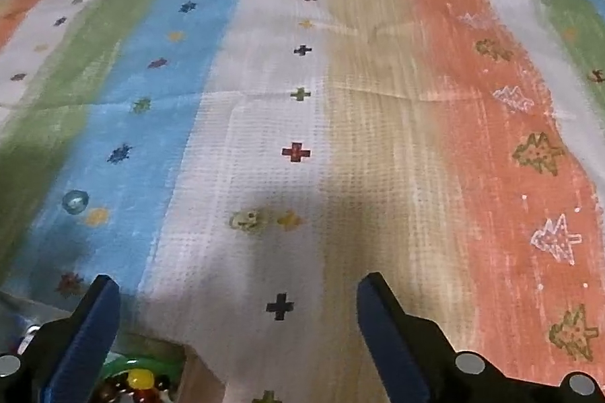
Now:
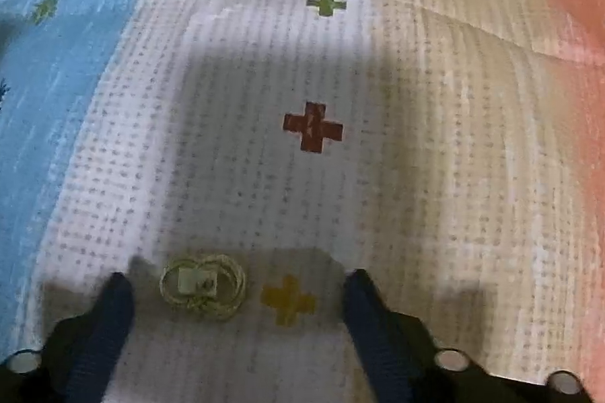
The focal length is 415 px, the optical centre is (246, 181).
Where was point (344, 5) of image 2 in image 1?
[309, 94]
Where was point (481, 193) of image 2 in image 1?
[381, 170]
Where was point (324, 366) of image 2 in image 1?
[309, 246]
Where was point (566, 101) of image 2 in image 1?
[437, 122]
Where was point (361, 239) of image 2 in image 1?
[321, 194]
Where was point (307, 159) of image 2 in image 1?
[294, 165]
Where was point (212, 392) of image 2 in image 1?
[257, 264]
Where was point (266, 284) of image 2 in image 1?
[279, 216]
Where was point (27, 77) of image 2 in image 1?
[142, 141]
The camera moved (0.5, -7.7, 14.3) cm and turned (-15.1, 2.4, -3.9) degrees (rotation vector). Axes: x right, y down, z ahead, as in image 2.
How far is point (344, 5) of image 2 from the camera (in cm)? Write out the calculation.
Same point in image 1: (309, 94)
Lens distortion: too large to triangulate
Depth by eye ≈ 15.7 cm
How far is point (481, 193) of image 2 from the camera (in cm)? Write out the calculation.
Same point in image 1: (381, 170)
Lens distortion: too large to triangulate
Depth by eye ≈ 12.3 cm
